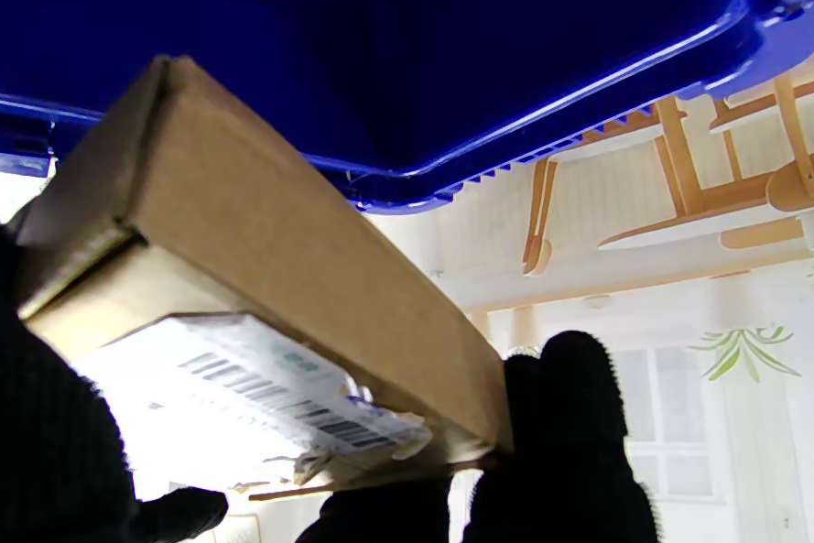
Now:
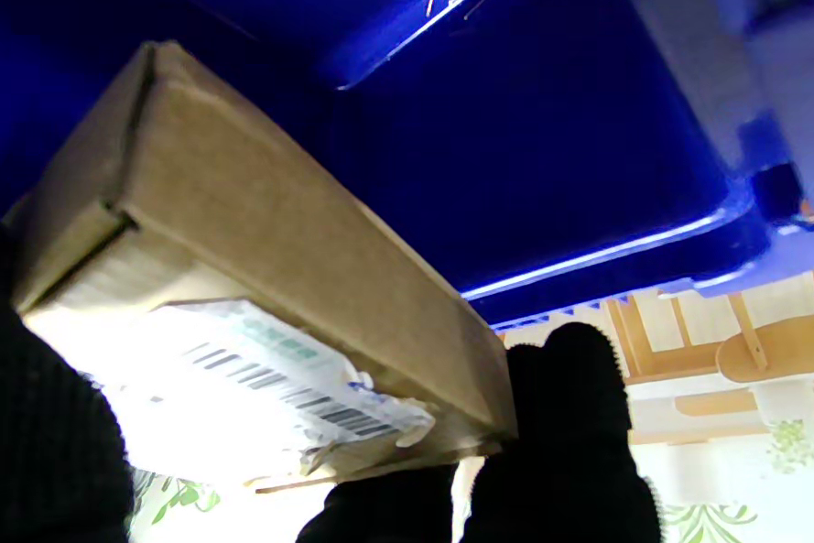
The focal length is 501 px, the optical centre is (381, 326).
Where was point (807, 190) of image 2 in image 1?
out of view
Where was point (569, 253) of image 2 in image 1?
[594, 74]
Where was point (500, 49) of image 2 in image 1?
out of view
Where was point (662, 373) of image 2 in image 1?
[709, 209]
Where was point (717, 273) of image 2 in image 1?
[724, 74]
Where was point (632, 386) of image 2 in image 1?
[677, 226]
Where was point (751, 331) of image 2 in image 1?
[805, 158]
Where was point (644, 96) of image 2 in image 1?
out of view
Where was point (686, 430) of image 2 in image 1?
[728, 263]
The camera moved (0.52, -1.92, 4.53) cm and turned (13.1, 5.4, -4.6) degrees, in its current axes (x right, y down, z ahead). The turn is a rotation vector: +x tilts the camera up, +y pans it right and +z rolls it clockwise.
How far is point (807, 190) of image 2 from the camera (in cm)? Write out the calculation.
Same point in image 1: out of view, so can't triangulate
Depth ≈ 9.4 cm
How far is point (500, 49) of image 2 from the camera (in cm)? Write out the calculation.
Same point in image 1: out of view, so can't triangulate
Depth ≈ 19.8 cm
